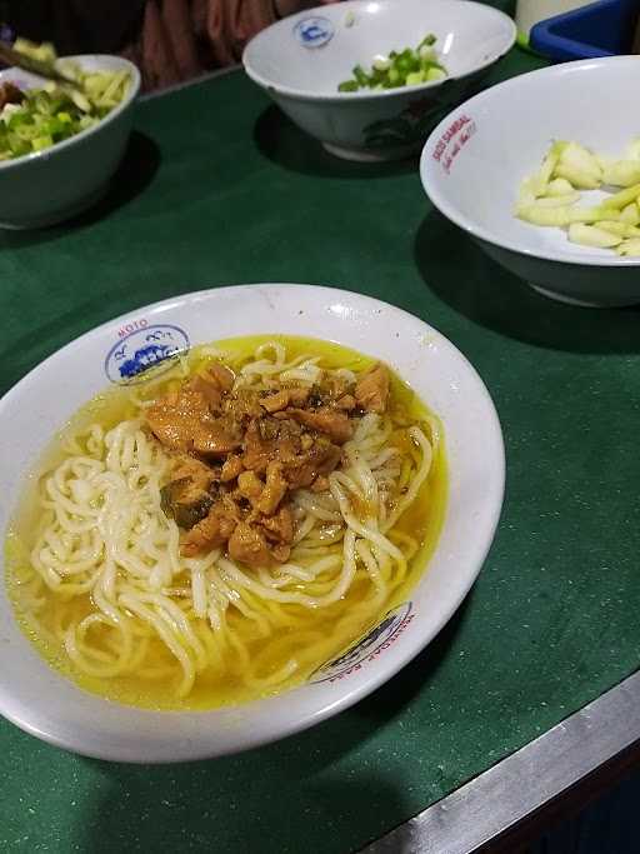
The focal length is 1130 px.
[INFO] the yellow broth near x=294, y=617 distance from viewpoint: 16.4 inches
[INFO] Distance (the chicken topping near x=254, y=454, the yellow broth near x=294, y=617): 2.6 inches
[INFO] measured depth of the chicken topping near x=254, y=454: 17.2 inches
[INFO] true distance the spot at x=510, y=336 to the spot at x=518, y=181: 3.8 inches
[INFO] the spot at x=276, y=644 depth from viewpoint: 16.1 inches
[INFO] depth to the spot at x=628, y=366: 19.0 inches
